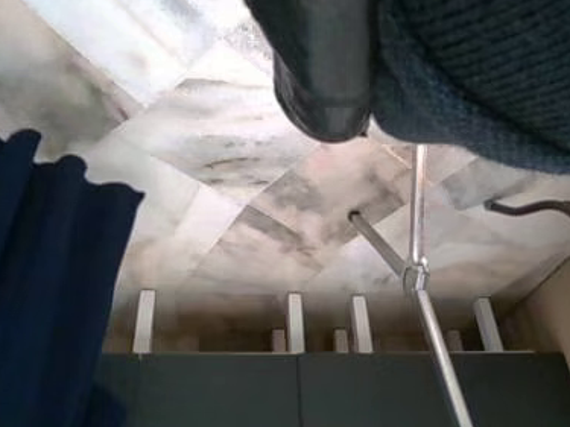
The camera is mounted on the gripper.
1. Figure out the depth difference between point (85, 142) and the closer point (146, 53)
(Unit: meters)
Approx. 0.17 m
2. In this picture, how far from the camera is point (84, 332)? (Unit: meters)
Approx. 0.94 m
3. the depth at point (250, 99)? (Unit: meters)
Approx. 1.07 m
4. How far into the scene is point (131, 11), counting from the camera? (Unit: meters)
Approx. 0.91 m
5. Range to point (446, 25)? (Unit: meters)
Approx. 0.06 m
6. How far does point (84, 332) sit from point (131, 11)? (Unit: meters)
Approx. 0.48 m
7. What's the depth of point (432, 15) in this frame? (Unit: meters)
Approx. 0.06 m
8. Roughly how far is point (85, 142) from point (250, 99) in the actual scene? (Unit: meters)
Approx. 0.32 m
